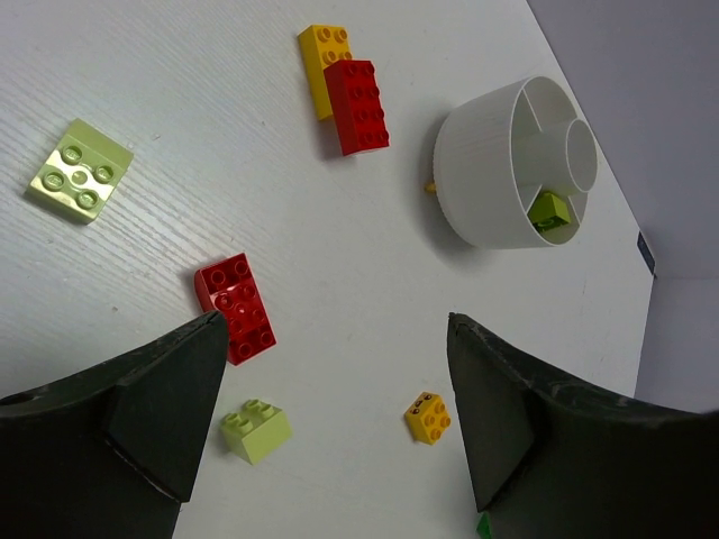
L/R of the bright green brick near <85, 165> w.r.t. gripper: left
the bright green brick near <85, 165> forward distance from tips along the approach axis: 0.098 m
